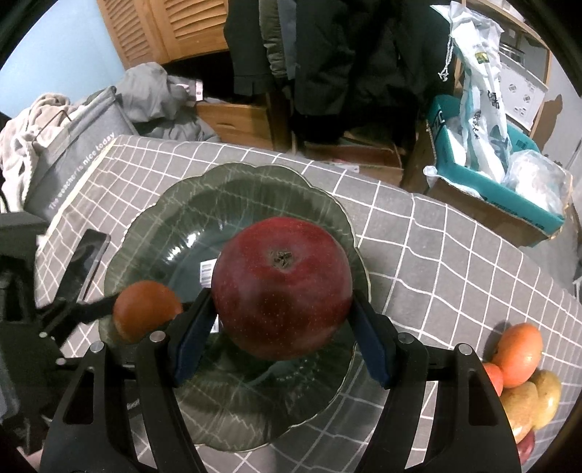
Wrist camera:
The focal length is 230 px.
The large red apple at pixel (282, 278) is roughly 2.5 inches across.
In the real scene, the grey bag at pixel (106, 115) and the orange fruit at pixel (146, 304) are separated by 18.6 inches, point to point.
